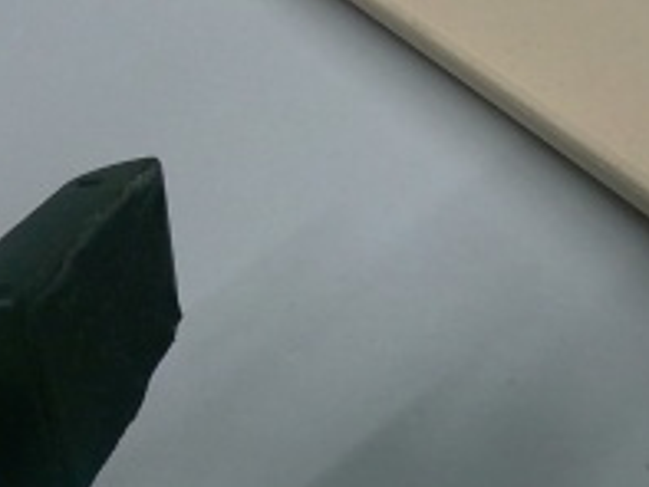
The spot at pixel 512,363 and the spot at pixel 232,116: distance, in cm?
About 9.5 centimetres apart.
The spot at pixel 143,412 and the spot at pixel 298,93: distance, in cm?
About 8.5 centimetres apart.
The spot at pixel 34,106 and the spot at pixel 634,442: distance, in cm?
About 17.2 centimetres apart.
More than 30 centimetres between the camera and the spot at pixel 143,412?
no
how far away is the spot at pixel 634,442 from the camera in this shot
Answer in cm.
Close to 11.4 centimetres.
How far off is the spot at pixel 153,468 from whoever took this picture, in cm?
The depth is 13.4 centimetres.
